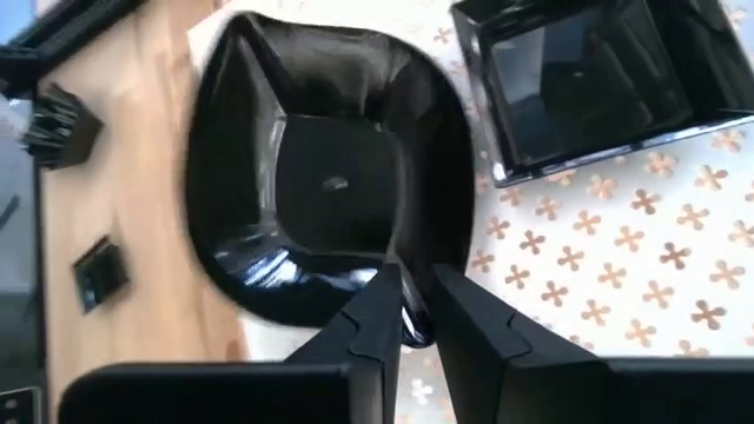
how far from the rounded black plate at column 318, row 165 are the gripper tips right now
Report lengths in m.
roughly 0.065 m
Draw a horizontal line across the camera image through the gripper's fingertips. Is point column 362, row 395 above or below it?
below
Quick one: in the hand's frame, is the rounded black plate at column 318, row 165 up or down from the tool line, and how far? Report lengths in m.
up 0.020 m
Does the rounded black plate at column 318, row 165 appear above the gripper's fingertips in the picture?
yes
